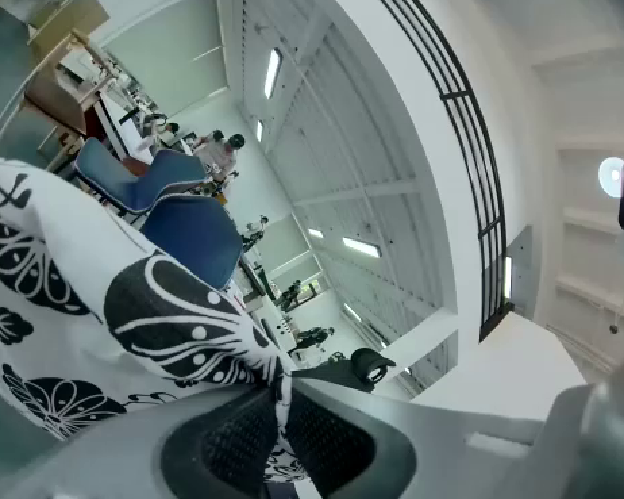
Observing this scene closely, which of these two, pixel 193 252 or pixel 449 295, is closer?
pixel 193 252

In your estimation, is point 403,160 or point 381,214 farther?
point 381,214

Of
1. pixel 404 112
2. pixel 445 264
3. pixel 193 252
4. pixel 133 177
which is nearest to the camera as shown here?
pixel 193 252

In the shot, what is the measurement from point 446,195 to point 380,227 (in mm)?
1472

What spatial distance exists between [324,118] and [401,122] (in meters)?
1.705

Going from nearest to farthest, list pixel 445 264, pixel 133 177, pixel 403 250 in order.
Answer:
pixel 133 177, pixel 445 264, pixel 403 250

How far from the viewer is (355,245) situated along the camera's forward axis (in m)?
3.728

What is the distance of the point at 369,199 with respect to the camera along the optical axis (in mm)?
3042

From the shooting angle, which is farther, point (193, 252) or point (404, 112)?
point (404, 112)

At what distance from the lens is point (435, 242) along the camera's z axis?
1.977 meters

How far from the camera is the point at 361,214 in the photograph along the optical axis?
365.2 cm

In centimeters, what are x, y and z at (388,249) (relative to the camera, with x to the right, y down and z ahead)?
(122.8, -1.7, 329.0)

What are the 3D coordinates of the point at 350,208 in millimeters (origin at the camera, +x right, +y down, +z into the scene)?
(728, -767, 3917)

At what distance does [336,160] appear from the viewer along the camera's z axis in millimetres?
3386

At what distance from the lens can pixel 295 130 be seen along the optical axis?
13.261ft

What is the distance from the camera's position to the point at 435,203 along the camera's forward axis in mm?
1745

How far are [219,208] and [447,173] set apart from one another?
1.828 metres

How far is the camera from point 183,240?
73.9cm

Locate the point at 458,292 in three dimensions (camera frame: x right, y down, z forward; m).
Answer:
(1.580, 0.407, 1.982)

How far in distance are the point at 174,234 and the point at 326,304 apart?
531.8cm

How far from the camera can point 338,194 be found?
3.909 metres

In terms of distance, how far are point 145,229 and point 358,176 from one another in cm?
280.2

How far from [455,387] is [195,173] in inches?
141.59
